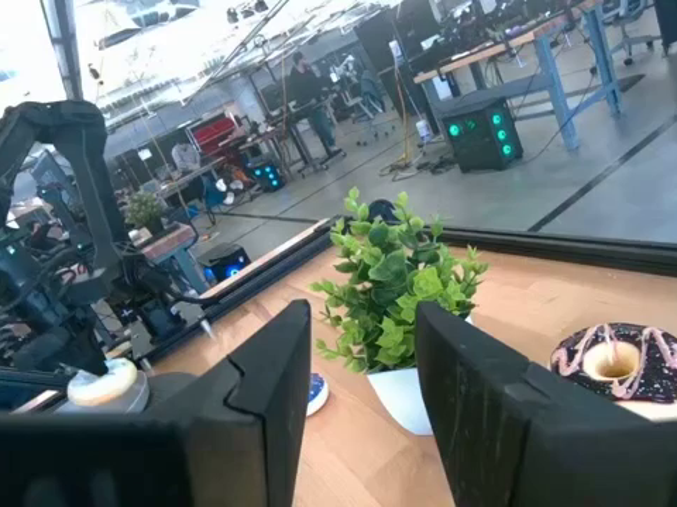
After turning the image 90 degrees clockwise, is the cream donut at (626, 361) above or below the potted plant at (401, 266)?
Below.
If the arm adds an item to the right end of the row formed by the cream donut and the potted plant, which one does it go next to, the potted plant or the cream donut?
The cream donut.
